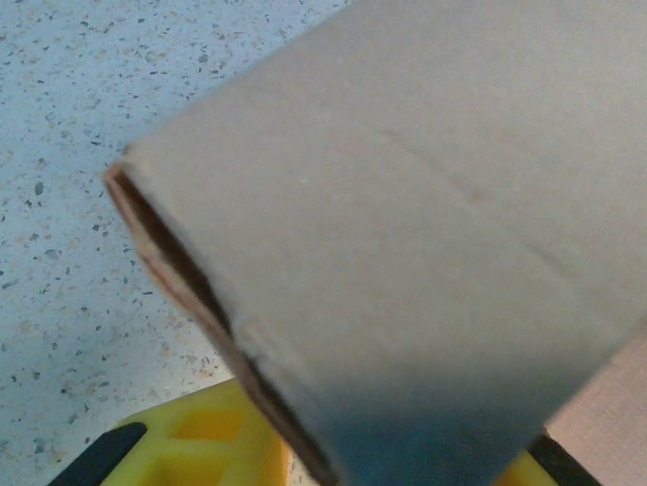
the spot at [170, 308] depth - 131 millimetres
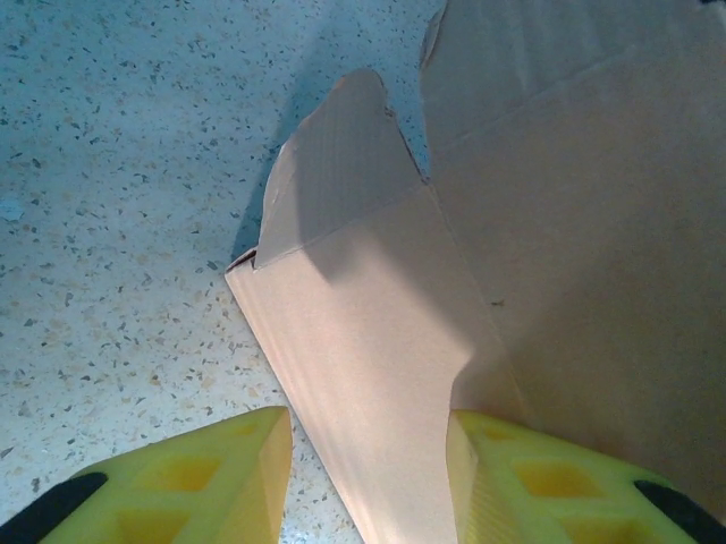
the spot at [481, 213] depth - 67 millimetres
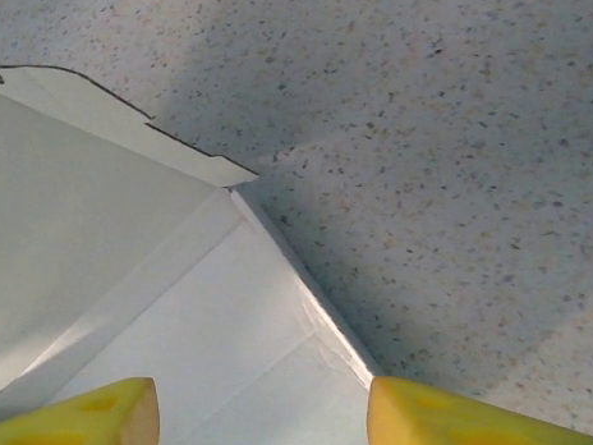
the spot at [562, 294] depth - 196 millimetres
